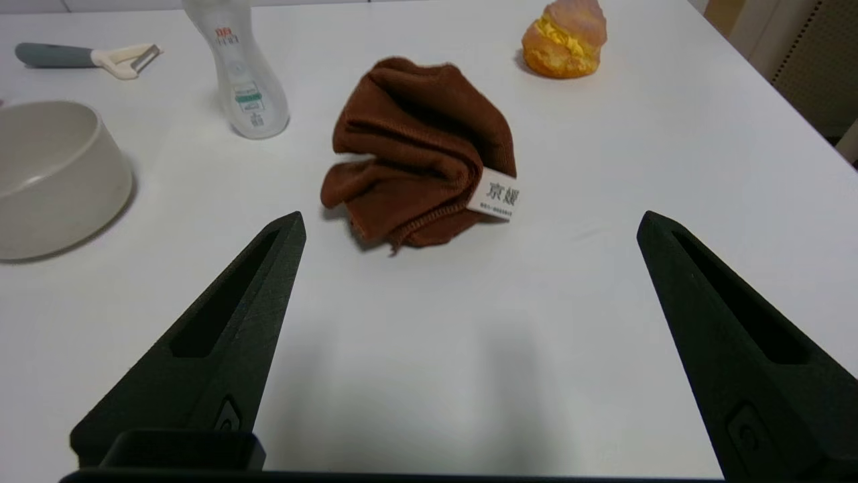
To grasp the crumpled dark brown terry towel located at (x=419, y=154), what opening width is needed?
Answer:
0.115 meters
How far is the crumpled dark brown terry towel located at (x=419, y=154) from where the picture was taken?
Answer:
0.249 meters
